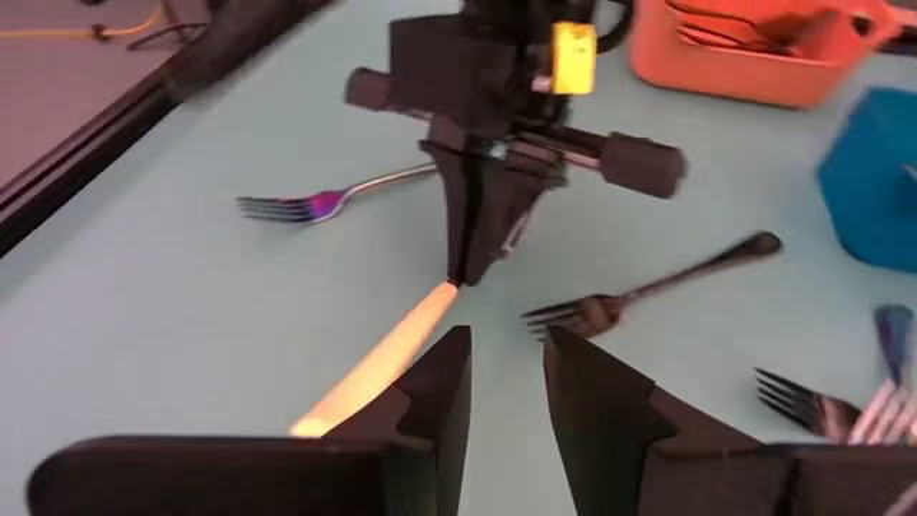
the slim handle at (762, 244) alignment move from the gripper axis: 20.0 cm to the right, then 4.3 cm down
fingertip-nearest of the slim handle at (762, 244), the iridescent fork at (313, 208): the iridescent fork
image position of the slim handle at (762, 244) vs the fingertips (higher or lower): higher
